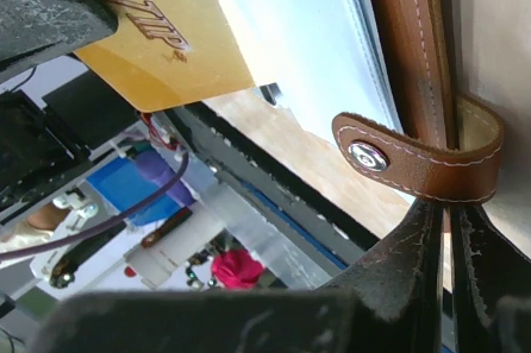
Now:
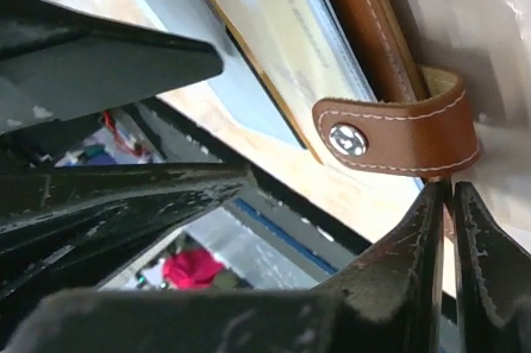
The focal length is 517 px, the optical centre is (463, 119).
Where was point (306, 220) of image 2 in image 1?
[322, 217]
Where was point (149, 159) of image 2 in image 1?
[184, 154]
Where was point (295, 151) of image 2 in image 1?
[302, 133]
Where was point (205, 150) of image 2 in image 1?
[227, 142]
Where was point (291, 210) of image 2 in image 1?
[308, 206]
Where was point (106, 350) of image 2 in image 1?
on the gripper
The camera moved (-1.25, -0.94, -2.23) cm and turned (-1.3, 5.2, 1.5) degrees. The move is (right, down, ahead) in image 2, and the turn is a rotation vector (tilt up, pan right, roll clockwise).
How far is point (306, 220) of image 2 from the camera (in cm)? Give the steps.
Match in image 1: (322, 217)
Lens distortion: small
Corrected for the turn = (322, 217) rotated by (1.3, -5.2, -1.5) degrees = (273, 212)
Shift in x = 273 - 306 = -33 px
Pixels from centre = 273 - 463 = -190 px
Depth = (focal length × move right - pixels from centre × move ahead) / shift = (517 × (-1.25) - (-190) × (-2.23)) / (-33) = (-646.25 - 423.7) / (-33) = -1069.95 / (-33) = 32.4 cm
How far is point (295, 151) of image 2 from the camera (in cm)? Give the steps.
Match in image 1: (302, 133)
Lens distortion: small
Corrected for the turn = (302, 133) rotated by (1.3, -5.2, -1.5) degrees = (249, 127)
Shift in x = 249 - 295 = -46 px
Pixels from centre = 249 - 463 = -214 px
Depth = (focal length × move right - pixels from centre × move ahead) / shift = (517 × (-1.25) - (-214) × (-2.23)) / (-46) = (-646.25 - 477.22) / (-46) = -1123.47 / (-46) = 24.4 cm
